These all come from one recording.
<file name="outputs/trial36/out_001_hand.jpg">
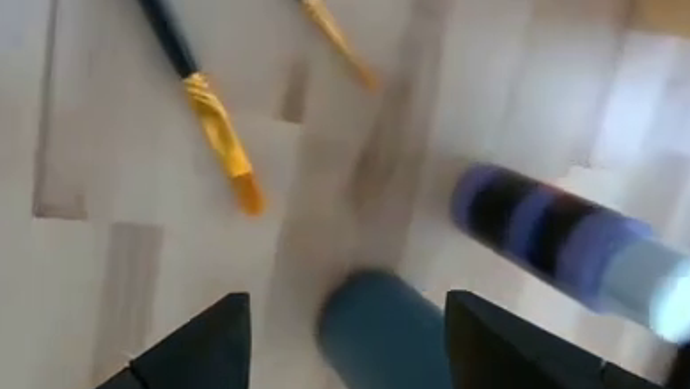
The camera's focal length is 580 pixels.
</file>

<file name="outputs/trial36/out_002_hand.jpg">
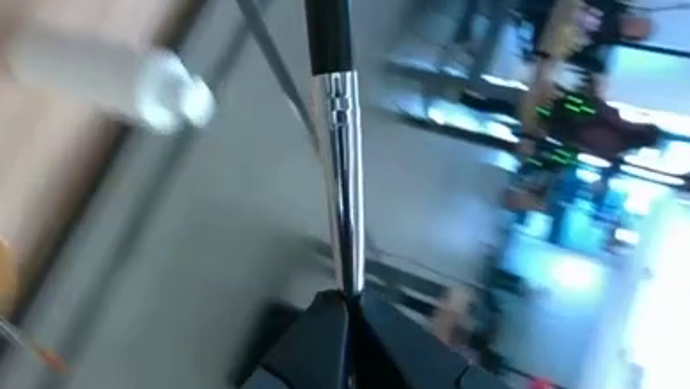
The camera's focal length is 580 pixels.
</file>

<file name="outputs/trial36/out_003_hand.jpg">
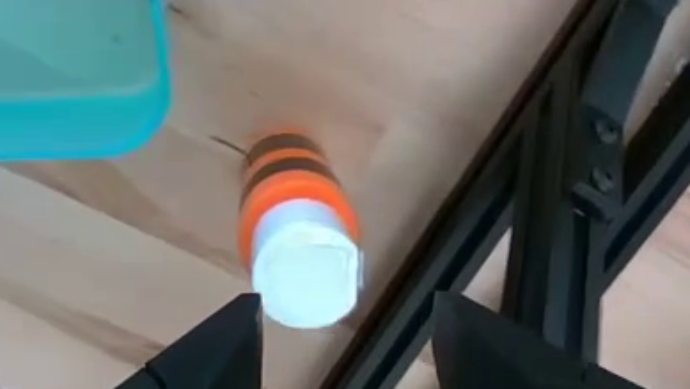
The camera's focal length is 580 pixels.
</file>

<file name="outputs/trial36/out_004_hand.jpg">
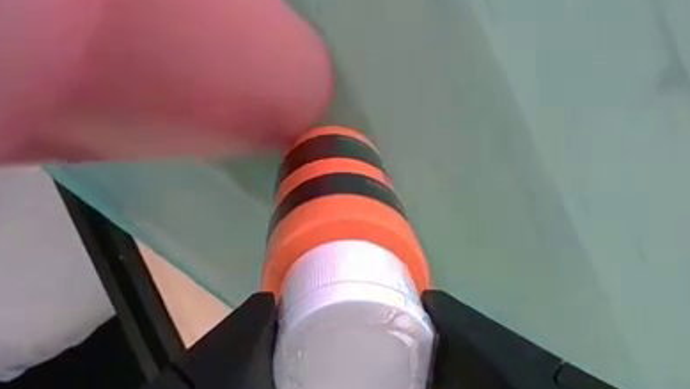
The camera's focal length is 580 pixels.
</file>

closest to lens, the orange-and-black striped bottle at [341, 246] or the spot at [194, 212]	The orange-and-black striped bottle at [341, 246].
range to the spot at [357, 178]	12.8 centimeters.
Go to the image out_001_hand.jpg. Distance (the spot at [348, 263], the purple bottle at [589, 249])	9.3 centimeters.
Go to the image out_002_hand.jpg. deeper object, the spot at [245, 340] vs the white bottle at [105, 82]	The spot at [245, 340].
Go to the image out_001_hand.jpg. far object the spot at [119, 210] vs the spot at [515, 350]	The spot at [119, 210].
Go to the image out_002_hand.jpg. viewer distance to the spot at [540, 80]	316.4 centimeters.
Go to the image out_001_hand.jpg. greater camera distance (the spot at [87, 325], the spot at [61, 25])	The spot at [87, 325].
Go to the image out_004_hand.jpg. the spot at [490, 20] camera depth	18.5 centimeters.
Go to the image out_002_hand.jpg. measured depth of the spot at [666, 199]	418.1 centimeters.
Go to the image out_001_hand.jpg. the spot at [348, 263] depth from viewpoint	24.1 centimeters.
